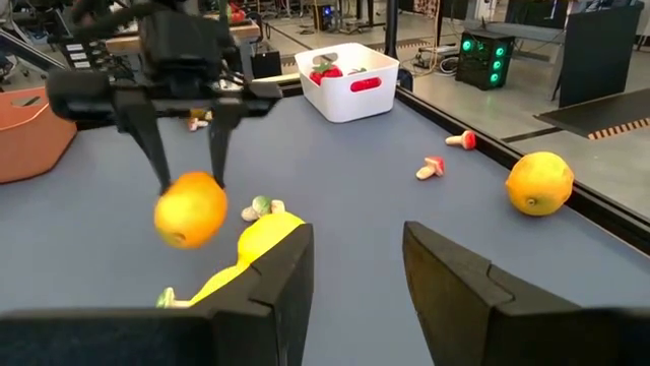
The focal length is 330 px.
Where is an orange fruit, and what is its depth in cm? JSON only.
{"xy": [190, 208], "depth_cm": 26.0}
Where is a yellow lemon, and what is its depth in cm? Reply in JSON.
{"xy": [540, 179], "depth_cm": 30.7}
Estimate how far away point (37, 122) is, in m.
0.449
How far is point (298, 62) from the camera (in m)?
0.660
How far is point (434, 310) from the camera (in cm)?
8.2
